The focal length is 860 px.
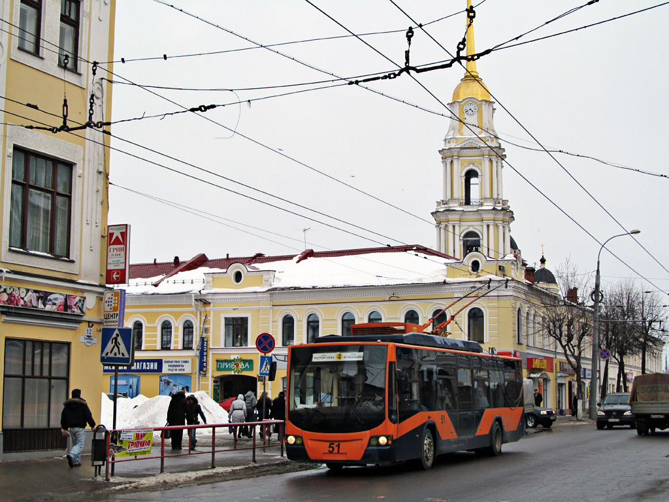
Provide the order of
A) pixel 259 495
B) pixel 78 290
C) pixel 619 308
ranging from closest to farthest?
pixel 259 495 < pixel 78 290 < pixel 619 308

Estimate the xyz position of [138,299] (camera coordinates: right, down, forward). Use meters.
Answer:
(-12.61, 3.08, 55.31)

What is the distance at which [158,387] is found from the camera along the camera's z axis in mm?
53906

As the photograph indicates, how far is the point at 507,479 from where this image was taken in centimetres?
1591

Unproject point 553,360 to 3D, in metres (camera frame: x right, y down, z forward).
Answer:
(14.29, 7.13, 56.16)

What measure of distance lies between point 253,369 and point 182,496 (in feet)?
128

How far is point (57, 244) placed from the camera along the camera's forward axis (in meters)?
20.8

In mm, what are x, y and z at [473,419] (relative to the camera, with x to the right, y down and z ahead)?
(3344, 4052, 20750)

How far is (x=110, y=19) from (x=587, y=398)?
167 ft

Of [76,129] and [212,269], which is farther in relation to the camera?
[212,269]

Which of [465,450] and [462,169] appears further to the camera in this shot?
[462,169]

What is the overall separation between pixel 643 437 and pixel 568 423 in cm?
1657

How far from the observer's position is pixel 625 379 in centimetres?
6397

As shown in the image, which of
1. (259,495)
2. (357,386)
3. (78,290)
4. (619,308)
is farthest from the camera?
(619,308)

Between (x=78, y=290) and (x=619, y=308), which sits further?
(x=619, y=308)

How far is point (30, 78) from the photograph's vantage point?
1988 centimetres

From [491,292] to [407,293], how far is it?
481 centimetres

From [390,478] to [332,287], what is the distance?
114 ft

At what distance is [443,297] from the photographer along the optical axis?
49781 millimetres

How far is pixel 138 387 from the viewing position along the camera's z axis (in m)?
53.1

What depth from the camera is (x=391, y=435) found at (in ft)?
54.8

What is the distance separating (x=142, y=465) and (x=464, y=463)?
7235mm

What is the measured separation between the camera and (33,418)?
1958 cm
